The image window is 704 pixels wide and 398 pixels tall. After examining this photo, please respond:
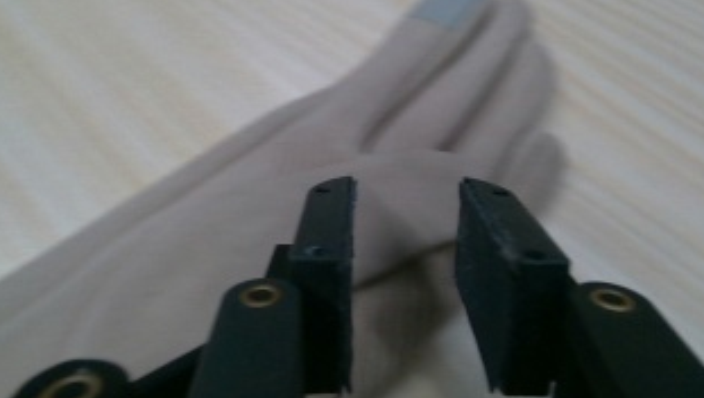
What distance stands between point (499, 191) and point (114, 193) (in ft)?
0.383

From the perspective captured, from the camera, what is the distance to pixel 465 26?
17.2cm

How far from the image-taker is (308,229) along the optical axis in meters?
0.081

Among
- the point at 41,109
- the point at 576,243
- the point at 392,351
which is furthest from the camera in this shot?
the point at 41,109

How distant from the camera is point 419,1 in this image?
0.182 m

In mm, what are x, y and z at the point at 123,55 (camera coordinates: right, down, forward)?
(-82, -52, 175)

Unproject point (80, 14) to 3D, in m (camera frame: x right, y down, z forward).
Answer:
(-0.103, -0.070, 0.185)

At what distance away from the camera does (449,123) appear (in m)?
0.153

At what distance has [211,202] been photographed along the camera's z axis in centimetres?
13.8

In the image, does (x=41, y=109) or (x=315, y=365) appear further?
(x=41, y=109)

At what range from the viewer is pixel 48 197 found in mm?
152

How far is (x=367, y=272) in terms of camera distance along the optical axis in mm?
116

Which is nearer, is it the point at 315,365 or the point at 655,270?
the point at 315,365

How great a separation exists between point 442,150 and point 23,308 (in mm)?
126

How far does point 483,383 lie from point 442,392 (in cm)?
1.1

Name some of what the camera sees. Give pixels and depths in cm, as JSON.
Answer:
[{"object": "glove", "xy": [218, 249], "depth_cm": 12.3}]

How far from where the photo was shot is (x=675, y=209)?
0.146 meters

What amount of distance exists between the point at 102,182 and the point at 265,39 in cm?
7.4
